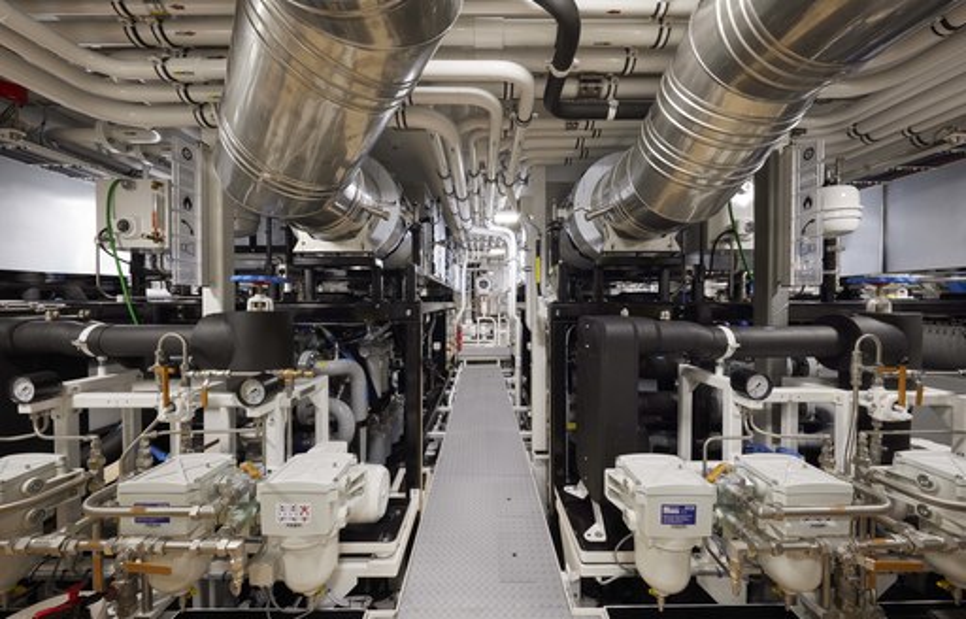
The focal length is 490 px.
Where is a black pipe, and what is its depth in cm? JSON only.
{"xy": [695, 342], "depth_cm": 166.0}
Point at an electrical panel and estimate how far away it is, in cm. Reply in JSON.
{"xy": [134, 214], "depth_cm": 195.7}
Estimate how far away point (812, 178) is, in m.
1.843
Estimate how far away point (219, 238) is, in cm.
196.7
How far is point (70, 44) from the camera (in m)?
1.558
